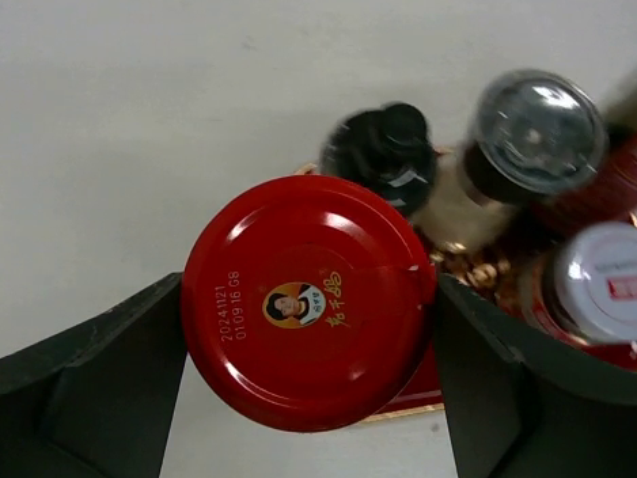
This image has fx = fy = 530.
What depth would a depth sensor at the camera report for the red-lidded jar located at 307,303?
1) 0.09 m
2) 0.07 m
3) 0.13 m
3
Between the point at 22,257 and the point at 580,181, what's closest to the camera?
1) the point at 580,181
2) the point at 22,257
1
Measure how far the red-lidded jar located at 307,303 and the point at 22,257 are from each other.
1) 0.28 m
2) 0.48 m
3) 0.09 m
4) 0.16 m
1
